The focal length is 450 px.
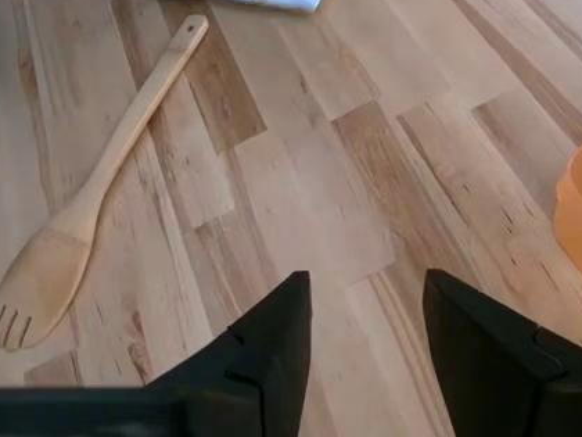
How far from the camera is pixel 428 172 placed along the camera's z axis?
0.974 ft

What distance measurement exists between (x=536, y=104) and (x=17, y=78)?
459mm

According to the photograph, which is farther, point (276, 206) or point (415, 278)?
point (276, 206)

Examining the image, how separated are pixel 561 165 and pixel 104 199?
1.088 feet

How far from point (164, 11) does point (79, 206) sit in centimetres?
20.4

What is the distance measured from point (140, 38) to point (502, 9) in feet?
1.040

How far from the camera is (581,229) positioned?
0.726 ft

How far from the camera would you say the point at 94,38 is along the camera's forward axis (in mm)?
441

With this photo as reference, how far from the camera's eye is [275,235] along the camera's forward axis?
1.021 feet

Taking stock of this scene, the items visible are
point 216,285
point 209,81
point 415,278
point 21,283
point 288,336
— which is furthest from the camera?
point 209,81

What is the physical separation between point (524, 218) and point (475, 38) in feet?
0.494

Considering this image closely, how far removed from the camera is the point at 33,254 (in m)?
0.345

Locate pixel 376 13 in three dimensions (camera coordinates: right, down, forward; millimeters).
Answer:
(71, -170, 362)

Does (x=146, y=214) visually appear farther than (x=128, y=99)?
No

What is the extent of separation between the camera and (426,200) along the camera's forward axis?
11.42 inches

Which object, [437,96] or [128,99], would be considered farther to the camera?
[128,99]

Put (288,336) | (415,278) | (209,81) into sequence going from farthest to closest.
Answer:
(209,81) → (415,278) → (288,336)

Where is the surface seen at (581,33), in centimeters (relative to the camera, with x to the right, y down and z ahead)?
(21.2, -13.5, 30.4)

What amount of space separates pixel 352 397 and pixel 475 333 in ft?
0.665

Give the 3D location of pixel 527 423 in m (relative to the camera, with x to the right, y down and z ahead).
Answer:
(0.032, 0.028, 0.059)

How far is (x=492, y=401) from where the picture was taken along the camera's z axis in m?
0.069

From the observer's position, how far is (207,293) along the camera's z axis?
12.13 inches

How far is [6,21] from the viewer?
0.488 meters
